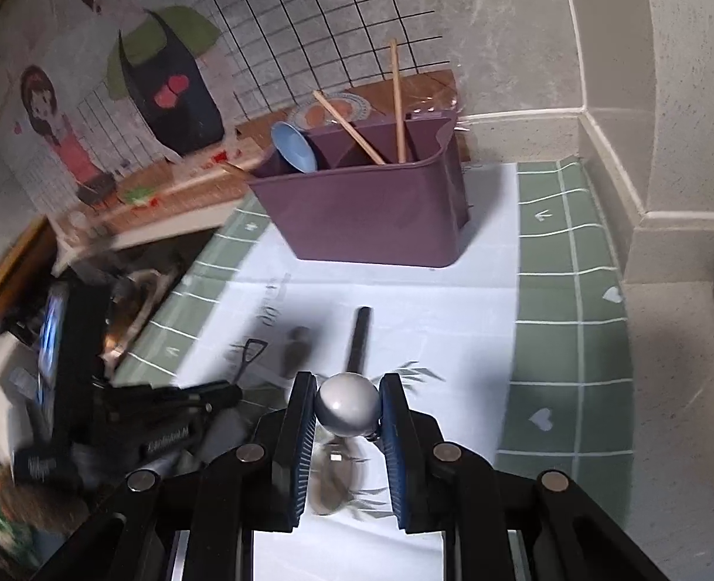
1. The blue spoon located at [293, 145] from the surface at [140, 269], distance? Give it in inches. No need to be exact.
~14 in
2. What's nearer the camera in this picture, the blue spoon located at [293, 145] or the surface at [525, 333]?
the surface at [525, 333]
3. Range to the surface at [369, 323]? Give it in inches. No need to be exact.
~11 in
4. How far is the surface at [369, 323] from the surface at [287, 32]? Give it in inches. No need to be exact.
~14 in
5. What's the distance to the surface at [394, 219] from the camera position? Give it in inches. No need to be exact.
~11 in
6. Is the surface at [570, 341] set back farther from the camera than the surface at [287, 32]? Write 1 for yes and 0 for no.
0
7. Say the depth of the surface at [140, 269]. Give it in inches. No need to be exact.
~20 in
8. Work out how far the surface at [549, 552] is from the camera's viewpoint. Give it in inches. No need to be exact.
~2 in
